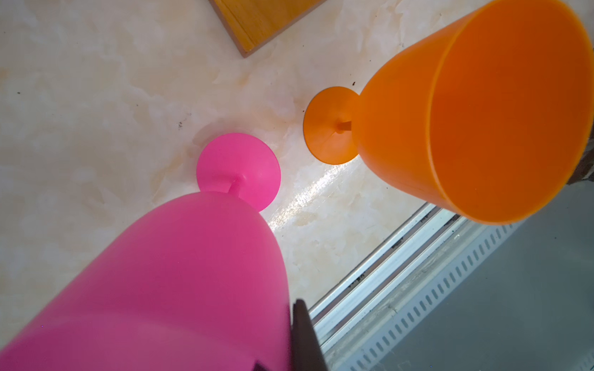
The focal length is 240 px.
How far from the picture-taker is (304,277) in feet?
0.910

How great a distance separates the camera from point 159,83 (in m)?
0.198

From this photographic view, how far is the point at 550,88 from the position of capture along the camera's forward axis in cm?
11.1

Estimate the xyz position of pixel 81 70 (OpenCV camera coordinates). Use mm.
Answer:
(-173, -87, 181)

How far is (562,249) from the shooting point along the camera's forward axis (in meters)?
0.390

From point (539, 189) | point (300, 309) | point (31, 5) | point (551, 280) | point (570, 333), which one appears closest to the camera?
point (300, 309)

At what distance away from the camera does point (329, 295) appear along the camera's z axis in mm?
292

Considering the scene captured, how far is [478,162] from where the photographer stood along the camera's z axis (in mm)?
134

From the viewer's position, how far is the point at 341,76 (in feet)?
0.793

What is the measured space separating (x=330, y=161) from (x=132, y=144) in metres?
0.188

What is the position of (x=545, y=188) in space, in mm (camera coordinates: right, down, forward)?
(108, 1, 109)

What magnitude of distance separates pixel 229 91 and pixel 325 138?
104 millimetres

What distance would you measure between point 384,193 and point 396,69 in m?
0.192

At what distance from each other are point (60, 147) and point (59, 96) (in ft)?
0.126

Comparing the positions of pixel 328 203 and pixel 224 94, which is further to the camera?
pixel 328 203

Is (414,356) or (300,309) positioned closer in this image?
(300,309)

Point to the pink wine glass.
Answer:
[162, 288]

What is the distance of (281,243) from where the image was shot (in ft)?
0.857
